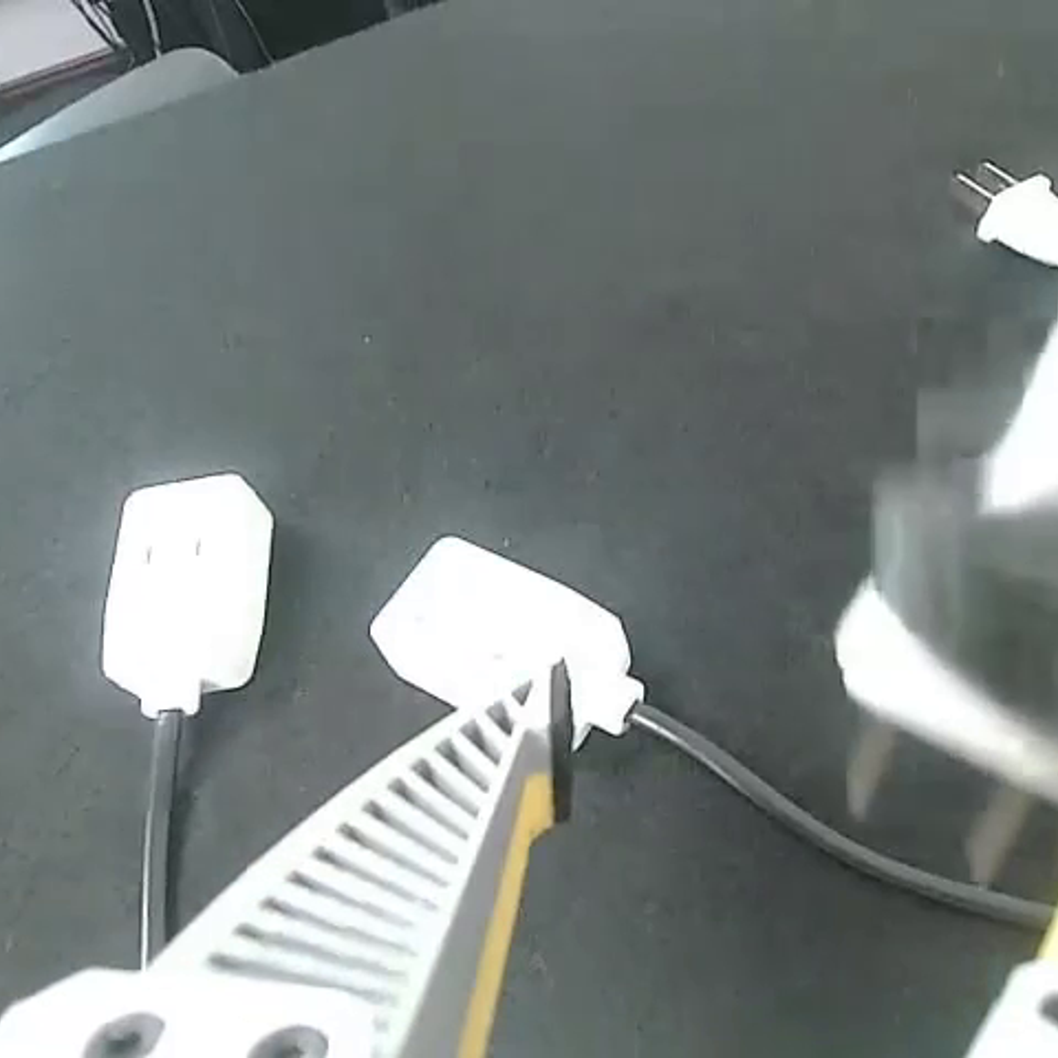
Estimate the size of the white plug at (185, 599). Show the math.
Actual size ~ 5.5 cm
Edges: (175, 708), (198, 478)
Size in pixels = sqrt((198 - 175)**2 + (708 - 478)**2) = 231 px
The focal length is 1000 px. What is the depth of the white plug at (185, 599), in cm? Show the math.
Distance = focal length * actual size / size in pixels = 1000 * 5.5 / 231 = 23.8 cm
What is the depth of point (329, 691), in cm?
22.7
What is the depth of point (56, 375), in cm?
30.2
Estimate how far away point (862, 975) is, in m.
0.181
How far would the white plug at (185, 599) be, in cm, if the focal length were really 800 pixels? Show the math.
Distance = focal length * actual size / size in pixels = 800 * 5.5 / 231 = 19.0 cm
